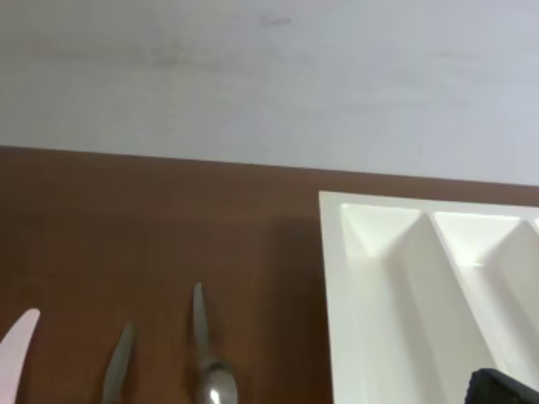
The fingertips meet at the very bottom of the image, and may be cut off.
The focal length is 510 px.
**The pink knife @ 6,383 is on the left or the right of the end effector?**
Left

